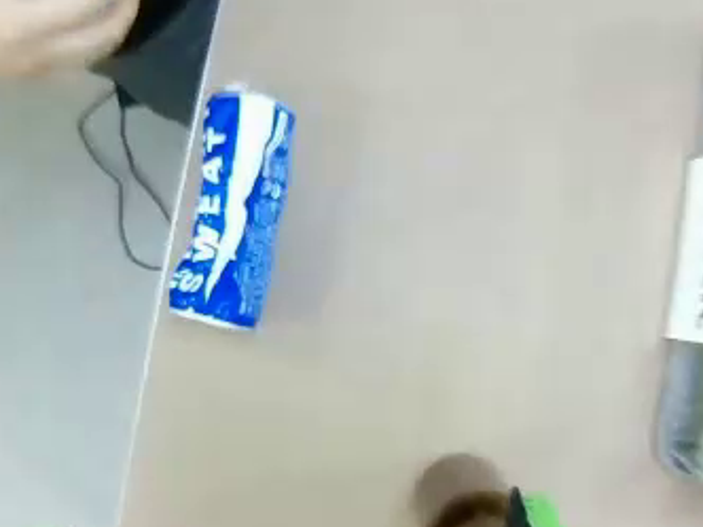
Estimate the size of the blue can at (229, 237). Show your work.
Physical size ≈ 12.5 cm
Edges: (212, 322), (259, 94)
Apparent size = √((259 - 212)² + (322 - 94)²) = 233 px
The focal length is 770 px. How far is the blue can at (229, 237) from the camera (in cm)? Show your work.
Distance = focal length · physical size / apparent size = 770 · 12.5 / 233 = 41.3 cm
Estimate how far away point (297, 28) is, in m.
0.441
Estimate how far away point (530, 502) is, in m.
0.132
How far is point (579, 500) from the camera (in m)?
0.418
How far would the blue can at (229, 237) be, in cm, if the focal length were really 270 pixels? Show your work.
Distance = focal length · physical size / apparent size = 270 · 12.5 / 233 = 14.5 cm
